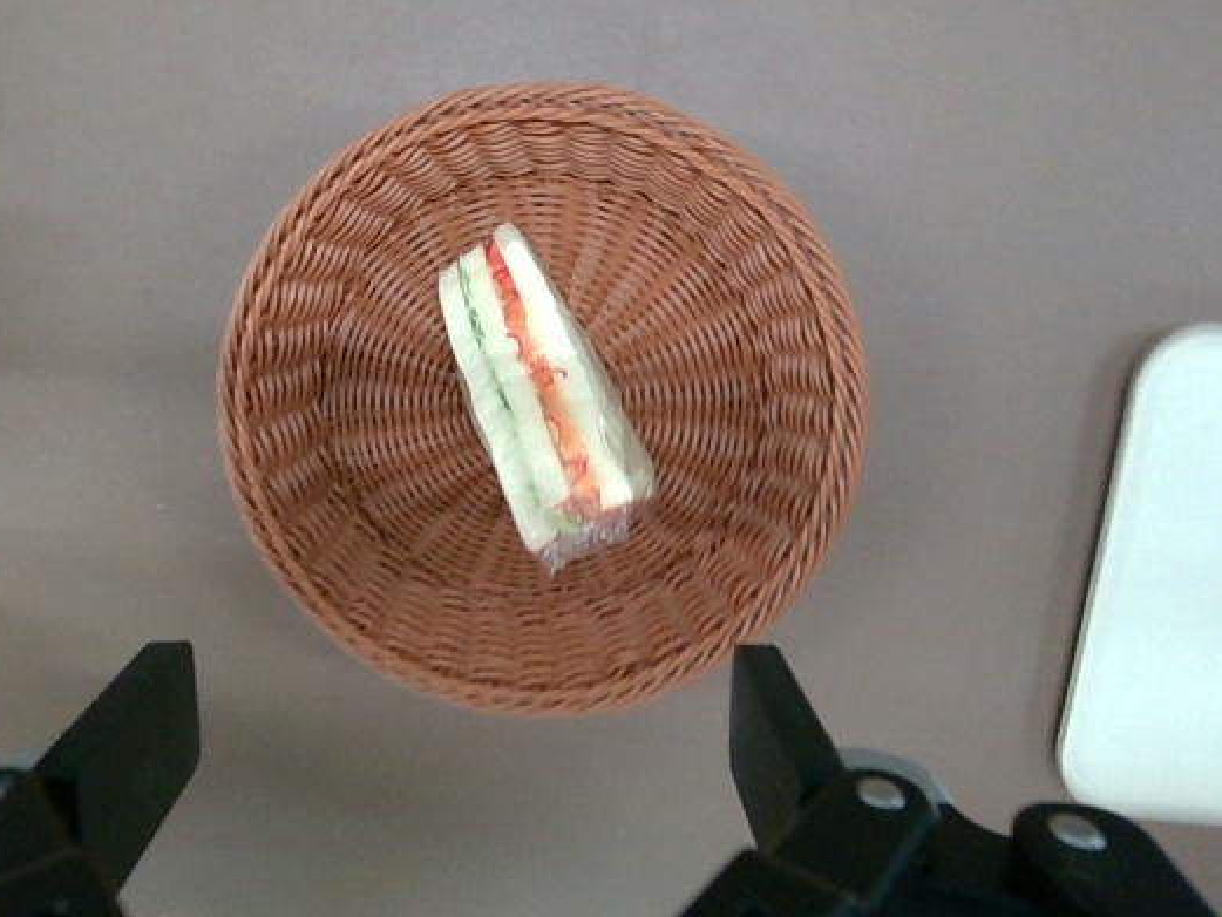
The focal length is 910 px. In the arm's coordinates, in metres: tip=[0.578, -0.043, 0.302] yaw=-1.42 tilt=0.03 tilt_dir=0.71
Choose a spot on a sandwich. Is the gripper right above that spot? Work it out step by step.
Sandwich: at (538, 395)
Where the gripper would land: (513, 429)
Gap right in the image ≈ 0.010 m
Gap up in the image ≈ 0.013 m
Image right, in the arm's axes = (cos(yaw), sin(yaw)) = (cos(-1.42), sin(-1.42)) = (0.150, -0.989)
Image up, in the arm's axes = (-sin(yaw), cos(yaw)) = (0.989, 0.150)
Move = gap right * image right + gap up * image up = 0.010 * (0.150, -0.989) + 0.013 * (0.989, 0.150) = (0.014, -0.008) m
Target = tip + move = (0.578, -0.043) + (0.014, -0.008) = (0.592, -0.051) m
Length of the move = sqrt(0.014^2 + (-0.008)^2) = 0.016 m
Lined up (within 0.02 m)? 0.016 < 0.02, so yes
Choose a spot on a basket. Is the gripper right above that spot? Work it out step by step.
Basket: at (322, 472)
Where the gripper would land: (513, 429)
Gap right in the image ≈ -0.100 m
Gap up in the image ≈ -0.039 m
Image right, in the arm's axes = (cos(yaw), sin(yaw)) = (cos(-1.42), sin(-1.42)) = (0.150, -0.989)
Image up, in the arm's axes = (-sin(yaw), cos(yaw)) = (0.989, 0.150)
Move = gap right * image right + gap up * image up = -0.100 * (0.150, -0.989) + (-0.039) * (0.989, 0.150) = (-0.054, 0.093) m
Target = tip + move = (0.578, -0.043) + (-0.054, 0.093) = (0.524, 0.050) m
Length of the move = sqrt((-0.054)^2 + 0.093^2) = 0.108 m
Lined up (within 0.02 m)? 0.108 >= 0.02, so no
